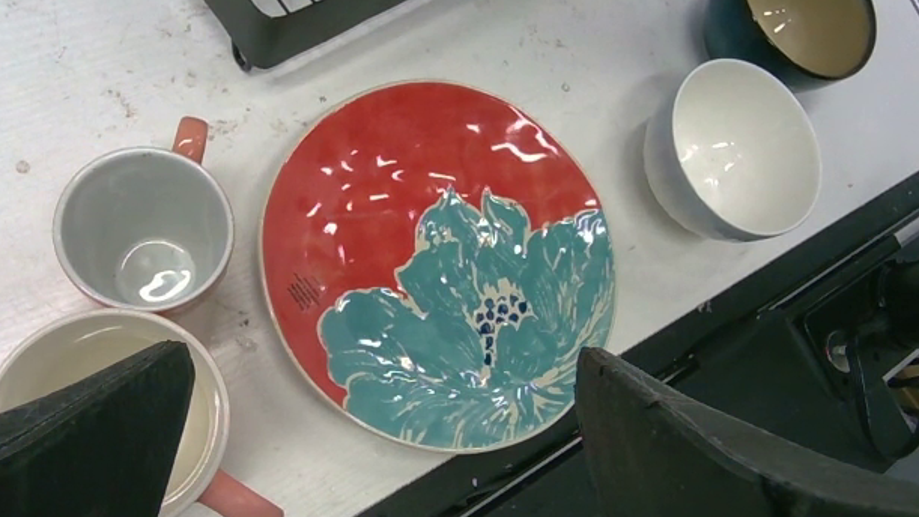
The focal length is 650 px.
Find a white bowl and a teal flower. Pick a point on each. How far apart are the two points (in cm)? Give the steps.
White bowl: pixel (728, 148), depth: about 44.8 cm
Teal flower: pixel (453, 349), depth: about 37.2 cm
Gap in the image plane: about 23.6 cm
Depth gap = 44.8 - 37.2 = 7.6 cm
Distance = sqrt(gap in the image plane^2 + depth gap^2) = sqrt(23.6^2 + 7.6^2) = 24.8 cm
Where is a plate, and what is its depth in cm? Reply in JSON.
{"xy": [441, 274], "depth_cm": 38.0}
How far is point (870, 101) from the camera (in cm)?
54.8
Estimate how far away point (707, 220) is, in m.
0.392
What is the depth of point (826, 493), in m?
0.066
